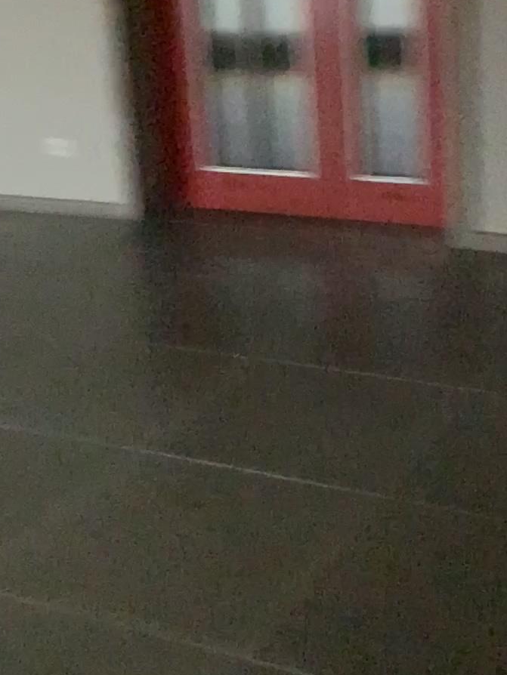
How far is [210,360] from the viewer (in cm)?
387

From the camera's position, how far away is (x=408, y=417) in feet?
11.1

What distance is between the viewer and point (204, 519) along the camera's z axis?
2.94 metres

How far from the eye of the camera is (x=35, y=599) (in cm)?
266

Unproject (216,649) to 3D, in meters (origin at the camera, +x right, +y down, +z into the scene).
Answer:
(-0.07, 0.61, 2.45)

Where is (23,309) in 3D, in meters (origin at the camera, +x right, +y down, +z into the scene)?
(-0.83, -0.10, 4.39)

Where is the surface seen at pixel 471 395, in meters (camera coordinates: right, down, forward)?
(0.62, 0.16, 3.49)

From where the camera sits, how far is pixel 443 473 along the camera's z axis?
3055mm

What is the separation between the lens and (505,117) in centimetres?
463

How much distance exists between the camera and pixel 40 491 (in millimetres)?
3118

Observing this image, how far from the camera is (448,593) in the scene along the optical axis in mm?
2569

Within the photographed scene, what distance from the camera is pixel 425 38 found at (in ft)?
15.5
